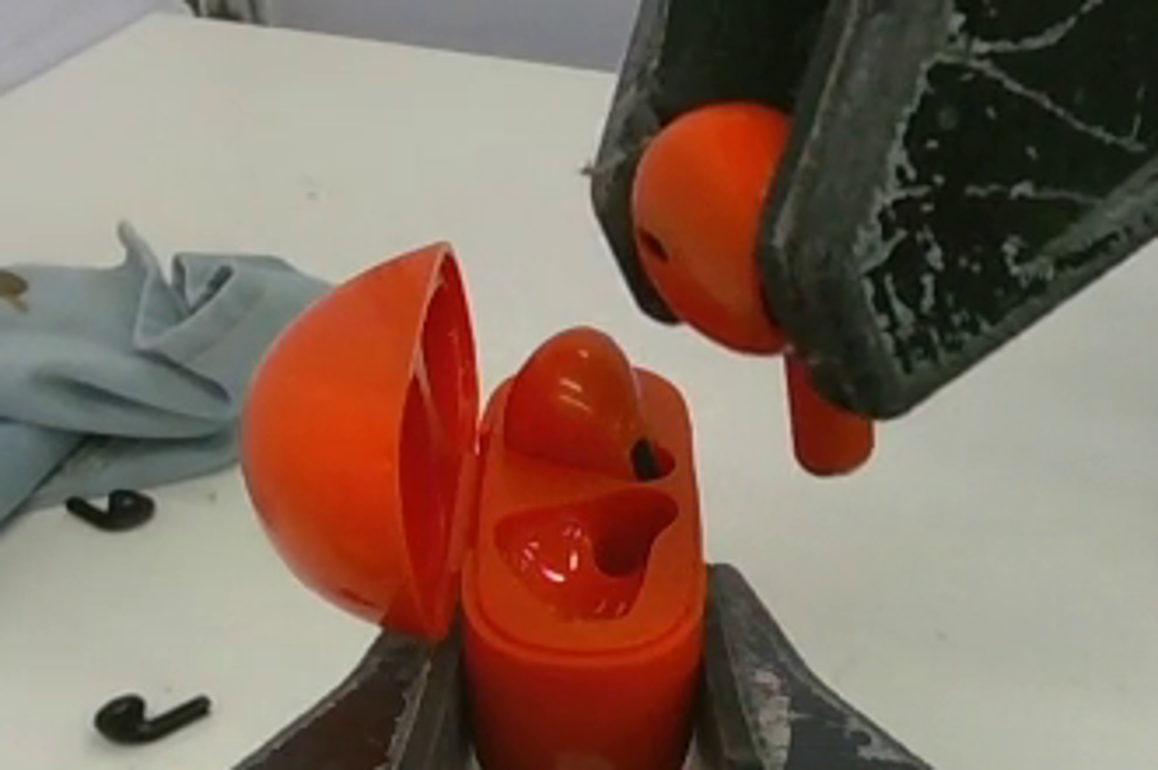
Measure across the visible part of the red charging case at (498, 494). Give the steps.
True span ≈ 4.6 cm
Edges: (322, 302), (691, 704)
Span in pixels = √((691 − 322)² + (704 − 302)²) = 546 px
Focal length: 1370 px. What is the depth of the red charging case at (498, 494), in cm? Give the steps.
Distance = focal length × true span / span in pixels = 1370 × 4.6 / 546 = 11.5 cm
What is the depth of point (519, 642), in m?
0.106
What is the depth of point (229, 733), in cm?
39.9
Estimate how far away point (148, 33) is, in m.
0.845
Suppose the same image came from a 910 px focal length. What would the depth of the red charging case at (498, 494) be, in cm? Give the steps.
Distance = focal length × true span / span in pixels = 910 × 4.6 / 546 = 7.7 cm
